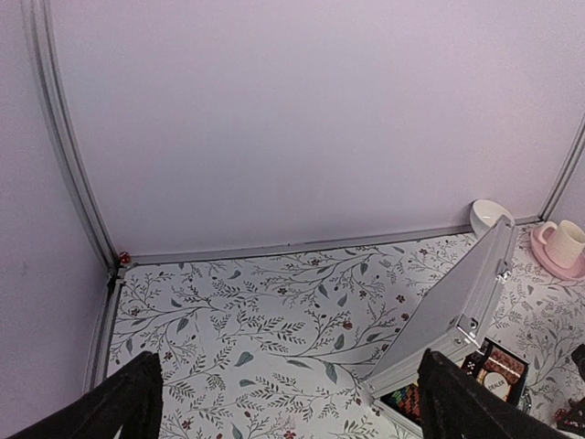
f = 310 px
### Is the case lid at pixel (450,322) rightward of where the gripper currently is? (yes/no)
yes

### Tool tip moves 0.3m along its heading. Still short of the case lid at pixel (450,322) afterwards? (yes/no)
no

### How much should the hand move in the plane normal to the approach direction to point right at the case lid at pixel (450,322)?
right by 0.139m and down by 0.099m

